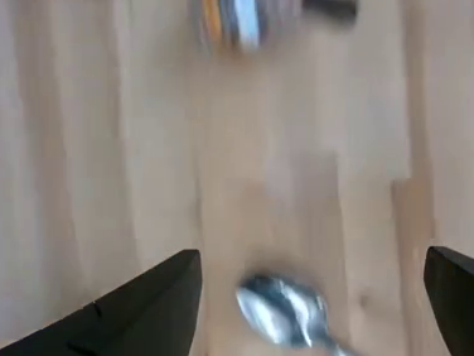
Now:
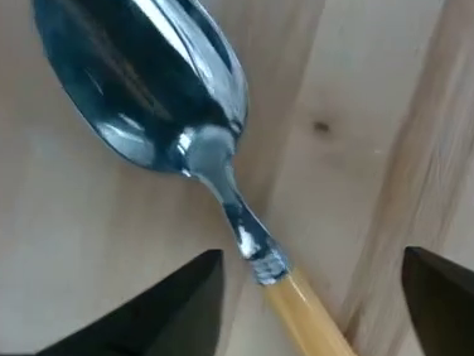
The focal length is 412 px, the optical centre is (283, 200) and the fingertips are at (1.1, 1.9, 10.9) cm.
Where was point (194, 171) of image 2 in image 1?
[312, 338]
